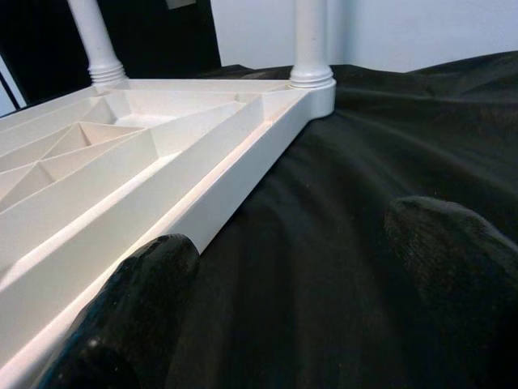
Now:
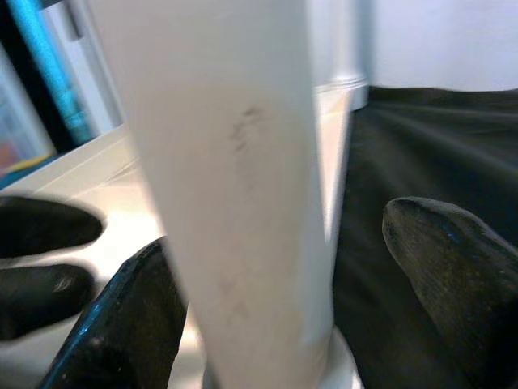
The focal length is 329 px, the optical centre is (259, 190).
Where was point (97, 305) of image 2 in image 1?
on the gripper
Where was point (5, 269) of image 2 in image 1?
out of view
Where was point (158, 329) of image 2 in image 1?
on the gripper
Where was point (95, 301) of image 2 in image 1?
on the gripper
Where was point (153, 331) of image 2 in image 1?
on the gripper
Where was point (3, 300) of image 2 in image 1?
out of view
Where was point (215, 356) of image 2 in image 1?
out of view
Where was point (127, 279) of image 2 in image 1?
on the gripper
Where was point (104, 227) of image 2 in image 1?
out of view
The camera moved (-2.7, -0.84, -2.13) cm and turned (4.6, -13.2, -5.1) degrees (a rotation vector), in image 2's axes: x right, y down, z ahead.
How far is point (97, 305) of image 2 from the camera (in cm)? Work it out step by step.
Same point in image 1: it moves with the camera, so can't triangulate
Depth: about 6.5 cm
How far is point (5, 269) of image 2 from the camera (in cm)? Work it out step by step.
Same point in image 1: out of view, so can't triangulate
Depth: about 10.5 cm
